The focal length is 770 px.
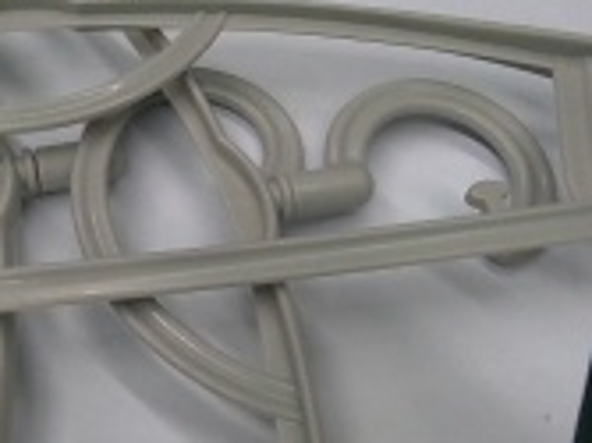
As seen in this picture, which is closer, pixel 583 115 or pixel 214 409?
pixel 214 409

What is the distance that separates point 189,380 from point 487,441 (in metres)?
0.071

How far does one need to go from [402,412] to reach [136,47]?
0.464 feet

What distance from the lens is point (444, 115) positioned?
9.70 inches

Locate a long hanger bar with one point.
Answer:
(175, 267)

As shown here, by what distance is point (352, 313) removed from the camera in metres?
0.208

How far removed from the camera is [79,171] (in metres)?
0.206

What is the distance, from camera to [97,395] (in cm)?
18.4

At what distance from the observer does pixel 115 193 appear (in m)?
0.221

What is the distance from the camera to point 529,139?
0.246 meters

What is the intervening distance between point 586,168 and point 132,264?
129mm

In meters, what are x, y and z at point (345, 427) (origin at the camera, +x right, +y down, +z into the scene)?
(0.011, 0.049, 0.189)

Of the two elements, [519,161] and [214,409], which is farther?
[519,161]

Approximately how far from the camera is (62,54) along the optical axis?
0.255 meters

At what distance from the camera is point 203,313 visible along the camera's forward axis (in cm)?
20.2

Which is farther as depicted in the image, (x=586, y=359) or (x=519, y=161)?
(x=519, y=161)

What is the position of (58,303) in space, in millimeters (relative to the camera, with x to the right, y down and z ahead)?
(-55, 19, 174)

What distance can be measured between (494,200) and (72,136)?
0.125 m
